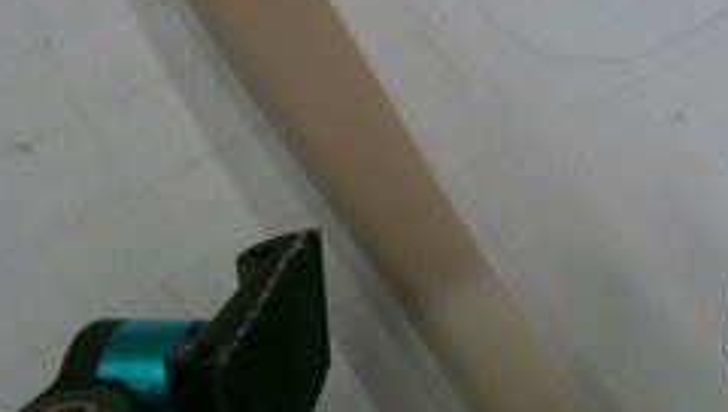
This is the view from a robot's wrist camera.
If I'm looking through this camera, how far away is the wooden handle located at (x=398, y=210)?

0.122 meters from the camera.

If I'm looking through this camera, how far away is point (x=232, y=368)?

0.068 meters from the camera.

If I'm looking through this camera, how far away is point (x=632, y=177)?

0.127 meters from the camera.

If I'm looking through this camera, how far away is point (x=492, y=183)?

0.128 meters from the camera.

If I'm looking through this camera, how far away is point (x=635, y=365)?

0.112 meters from the camera.

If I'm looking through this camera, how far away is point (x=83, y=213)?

0.129 meters from the camera.

